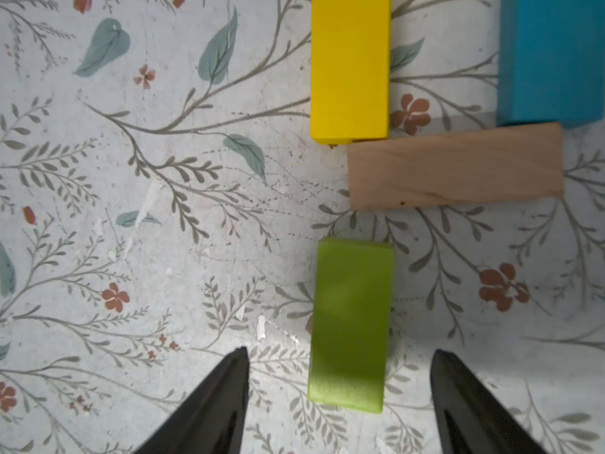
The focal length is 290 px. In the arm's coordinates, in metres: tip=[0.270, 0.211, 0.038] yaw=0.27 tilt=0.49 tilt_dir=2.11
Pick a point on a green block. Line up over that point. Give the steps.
Green block: at (350, 325)
Where the gripper would land: (351, 346)
Error right in the image ~ 0.000 m
Error up in the image ~ 0.007 m
Image right, in the arm's axes = (cos(yaw), sin(yaw)) = (cos(0.27), sin(0.27)) = (0.964, 0.267)
Image up, in the arm's axes = (-sin(yaw), cos(yaw)) = (-0.267, 0.964)
Move = error right * image right + error up * image up = 0.000 * (0.964, 0.267) + 0.007 * (-0.267, 0.964) = (-0.002, 0.007) m
Goal = tip + move = (0.270, 0.211) + (-0.002, 0.007) = (0.268, 0.218) m
Distance to move = sqrt((-0.002)**2 + 0.007**2) = 0.007 m
Lined up before moving (within 0.02 m)? 0.007 < 0.02, so yes
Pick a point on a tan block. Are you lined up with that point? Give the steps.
Tan block: at (456, 166)
Where the gripper would land: (351, 346)
Error right in the image ~ 0.038 m
Error up in the image ~ 0.064 m
Image right, in the arm's axes = (cos(yaw), sin(yaw)) = (cos(0.27), sin(0.27)) = (0.964, 0.267)
Image up, in the arm's axes = (-sin(yaw), cos(yaw)) = (-0.267, 0.964)
Move = error right * image right + error up * image up = 0.038 * (0.964, 0.267) + 0.064 * (-0.267, 0.964) = (0.020, 0.072) m
Goal = tip + move = (0.270, 0.211) + (0.020, 0.072) = (0.290, 0.283) m
Distance to move = sqrt(0.020**2 + 0.072**2) = 0.075 m
Lined up (within 0.02 m)? 0.075 >= 0.02, so no
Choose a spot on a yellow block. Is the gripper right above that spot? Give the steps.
Yellow block: at (350, 52)
Where the gripper would land: (351, 346)
Error right in the image ~ 0.000 m
Error up in the image ~ 0.105 m
Image right, in the arm's axes = (cos(yaw), sin(yaw)) = (cos(0.27), sin(0.27)) = (0.964, 0.267)
Image up, in the arm's axes = (-sin(yaw), cos(yaw)) = (-0.267, 0.964)
Move = error right * image right + error up * image up = 0.000 * (0.964, 0.267) + 0.105 * (-0.267, 0.964) = (-0.028, 0.101) m
Goal = tip + move = (0.270, 0.211) + (-0.028, 0.101) = (0.242, 0.312) m
Distance to move = sqrt((-0.028)**2 + 0.101**2) = 0.105 m
Lined up (within 0.02 m)? 0.105 >= 0.02, so no
